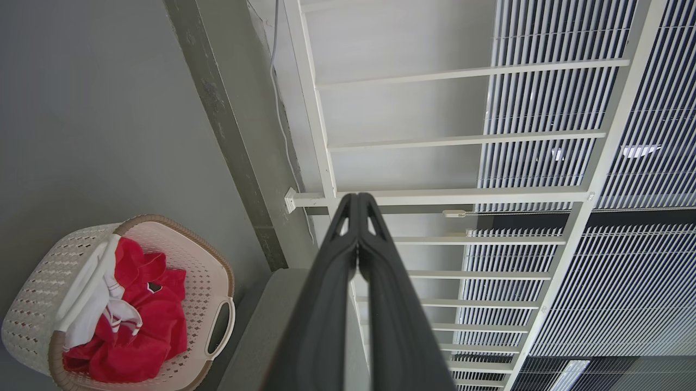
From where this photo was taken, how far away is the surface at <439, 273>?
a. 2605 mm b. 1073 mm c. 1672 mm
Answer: b.
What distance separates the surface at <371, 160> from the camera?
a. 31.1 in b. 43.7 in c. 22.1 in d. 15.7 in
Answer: b.
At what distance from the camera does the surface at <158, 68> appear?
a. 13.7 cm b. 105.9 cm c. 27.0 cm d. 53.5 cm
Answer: d.
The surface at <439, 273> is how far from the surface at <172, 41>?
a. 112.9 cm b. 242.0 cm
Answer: a.
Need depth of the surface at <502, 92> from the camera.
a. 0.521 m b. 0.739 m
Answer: b.
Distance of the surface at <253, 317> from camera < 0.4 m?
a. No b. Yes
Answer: a.
